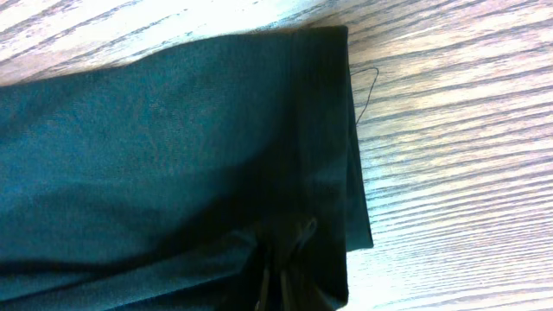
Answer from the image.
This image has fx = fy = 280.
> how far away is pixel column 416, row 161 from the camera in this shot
The camera is 5.5 in from pixel column 416, row 161.
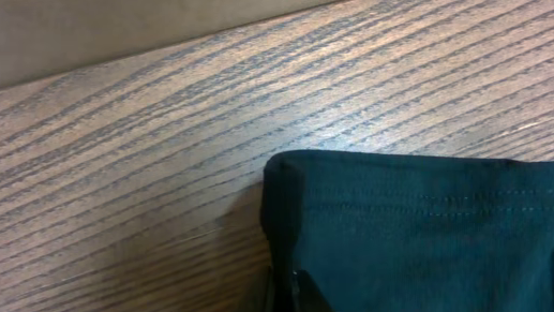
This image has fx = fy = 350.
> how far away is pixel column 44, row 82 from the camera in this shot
The camera is 5.9 in from pixel column 44, row 82.
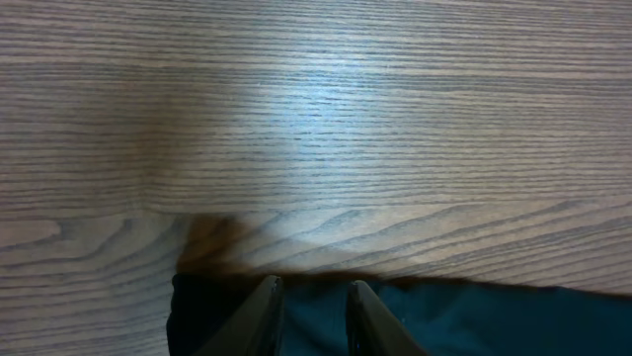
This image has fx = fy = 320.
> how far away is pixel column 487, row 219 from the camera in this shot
The camera is 9.7 in from pixel column 487, row 219.
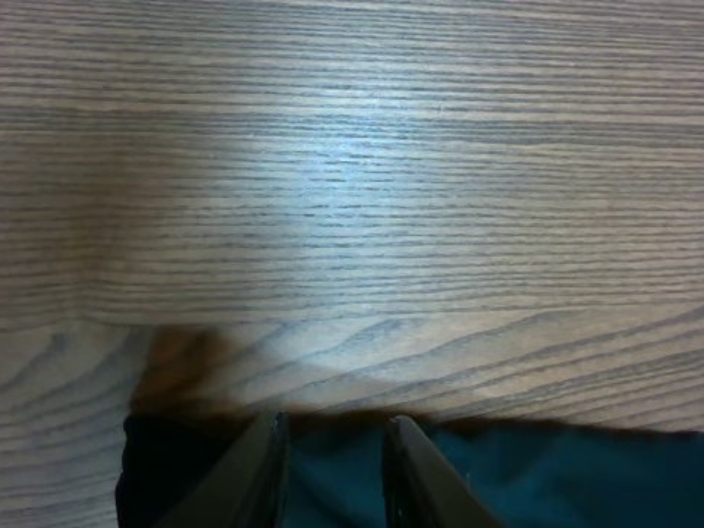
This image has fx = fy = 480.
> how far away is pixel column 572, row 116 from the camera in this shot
The camera is 8.8 in from pixel column 572, row 116.
